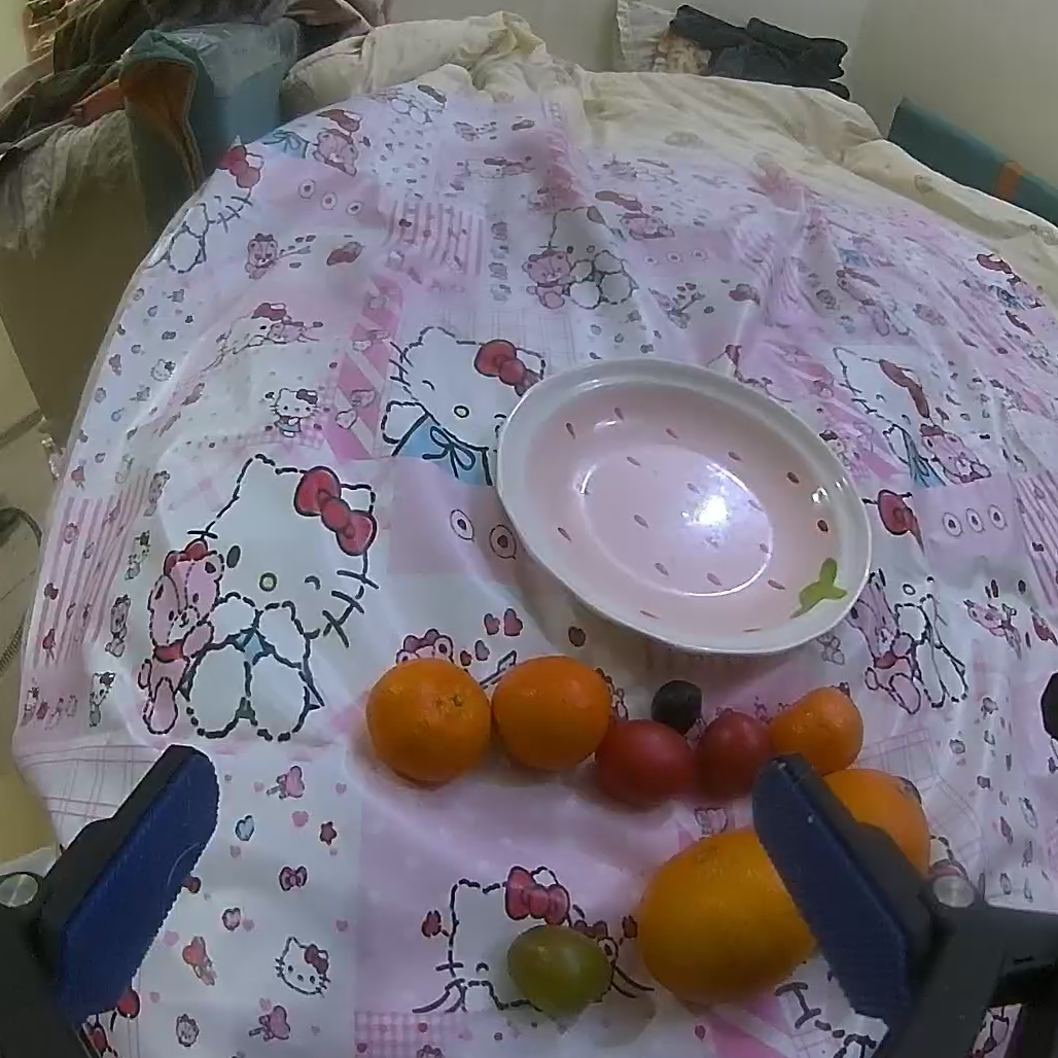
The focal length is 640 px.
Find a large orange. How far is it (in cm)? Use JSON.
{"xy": [551, 704], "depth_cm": 21.6}
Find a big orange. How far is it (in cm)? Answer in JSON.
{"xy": [723, 931], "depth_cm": 16.0}
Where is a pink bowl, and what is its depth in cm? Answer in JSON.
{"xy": [688, 509], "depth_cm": 32.3}
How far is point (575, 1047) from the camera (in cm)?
15.9
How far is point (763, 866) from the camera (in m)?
0.17
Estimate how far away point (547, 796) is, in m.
0.22
